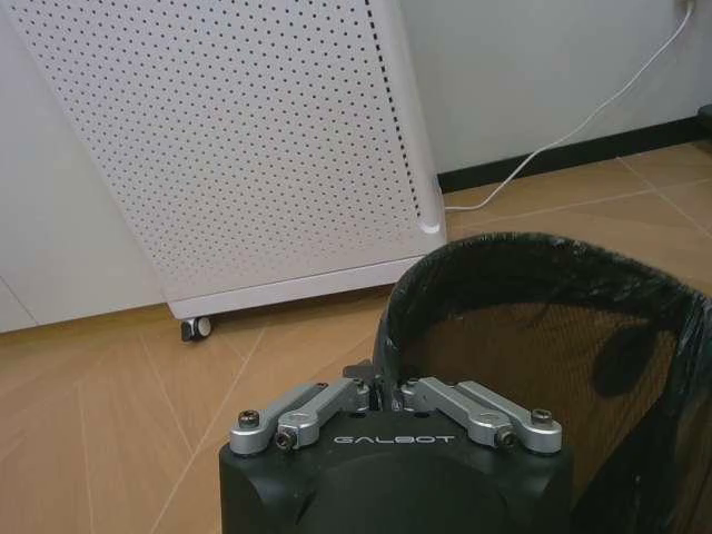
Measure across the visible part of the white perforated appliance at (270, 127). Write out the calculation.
Real size ≈ 55.1 cm
Edge pixels: (93, 160), (417, 100)
Size in pixels = sqrt((417 - 93)^2 + (160 - 100)^2) = 330 px
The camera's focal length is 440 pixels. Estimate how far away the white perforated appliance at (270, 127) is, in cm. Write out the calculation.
Distance = focal length * real size / size in pixels = 440 * 55.1 / 330 = 73.5 cm
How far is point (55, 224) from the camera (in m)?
0.877
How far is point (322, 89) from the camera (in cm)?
62.7
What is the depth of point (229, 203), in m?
0.743
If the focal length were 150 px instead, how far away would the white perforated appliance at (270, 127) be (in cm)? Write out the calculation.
Distance = focal length * real size / size in pixels = 150 * 55.1 / 330 = 25.0 cm
